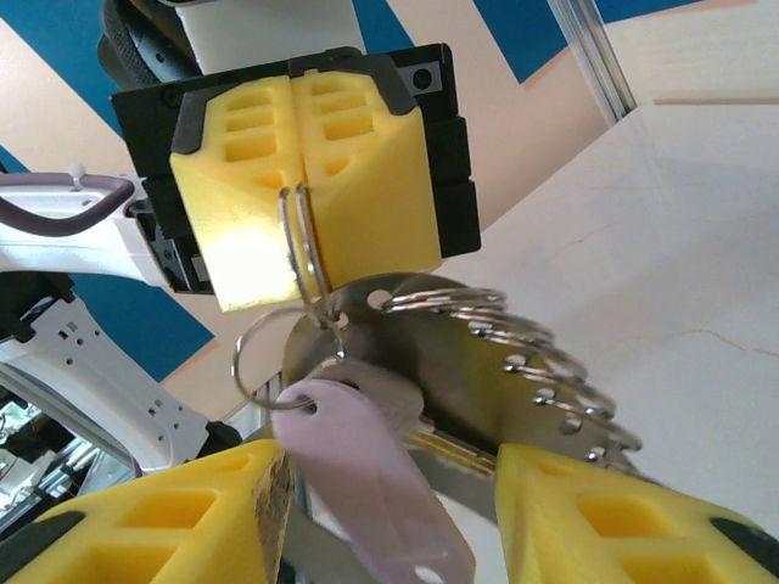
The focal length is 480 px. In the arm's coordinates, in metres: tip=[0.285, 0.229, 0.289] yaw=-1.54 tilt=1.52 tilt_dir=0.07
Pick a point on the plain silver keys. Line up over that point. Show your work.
Plain silver keys: pixel (379, 392)
Going straight down, the gripper lands at: (393, 462)
Error right in the image ≈ 0.011 m (measured parallel to the ground, though from here the point appears left of the landing spot)
Error up in the image ≈ -0.005 m (measured parallel to the ground, though from here the point appears above the landing spot)
Image right, in the arm's axes = (cos(yaw), sin(yaw)) = (cos(-1.54), sin(-1.54)) = (0.031, -1.000)
Image up, in the arm's axes = (-sin(yaw), cos(yaw)) = (1.000, 0.031)
Move = error right * image right + error up * image up = 0.011 * (0.031, -1.000) + (-0.005) * (1.000, 0.031) = (-0.005, -0.011) m
Goal = tip + move = (0.285, 0.229) + (-0.005, -0.011) = (0.280, 0.218) m
Length of the move = sqrt((-0.005)^2 + (-0.011)^2) = 0.012 m
Lined up before moving (within 0.02 m)? 0.012 < 0.02, so yes
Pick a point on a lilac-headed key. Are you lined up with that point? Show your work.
Lilac-headed key: pixel (365, 473)
Going straight down, the gripper lands at: (393, 462)
Error right in the image ≈ 0.003 m
Error up in the image ≈ -0.012 m
Image right, in the arm's axes = (cos(yaw), sin(yaw)) = (cos(-1.54), sin(-1.54)) = (0.031, -1.000)
Image up, in the arm's axes = (-sin(yaw), cos(yaw)) = (1.000, 0.031)
Move = error right * image right + error up * image up = 0.003 * (0.031, -1.000) + (-0.012) * (1.000, 0.031) = (-0.012, -0.003) m
Goal = tip + move = (0.285, 0.229) + (-0.012, -0.003) = (0.273, 0.226) m
Length of the move = sqrt((-0.012)^2 + (-0.003)^2) = 0.012 m
Lined up (within 0.02 m)? 0.012 < 0.02, so yes
